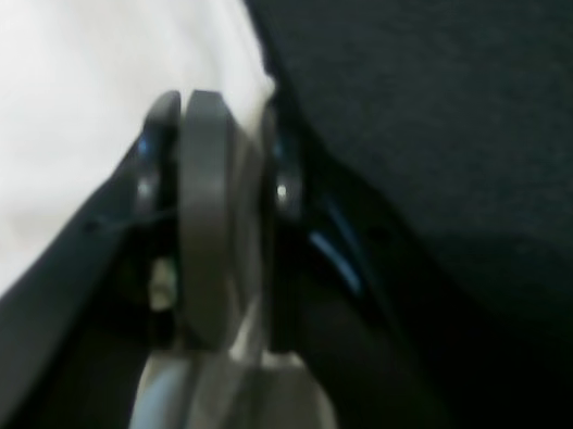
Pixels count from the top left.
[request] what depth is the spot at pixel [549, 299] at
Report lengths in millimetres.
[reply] 119 millimeters
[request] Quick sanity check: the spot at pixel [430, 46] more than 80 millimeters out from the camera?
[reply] yes
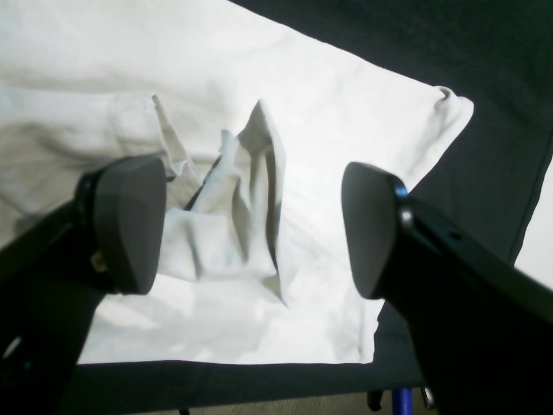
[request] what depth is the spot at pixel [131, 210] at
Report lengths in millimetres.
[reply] 77 millimeters
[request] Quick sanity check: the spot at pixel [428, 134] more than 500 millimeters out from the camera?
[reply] no
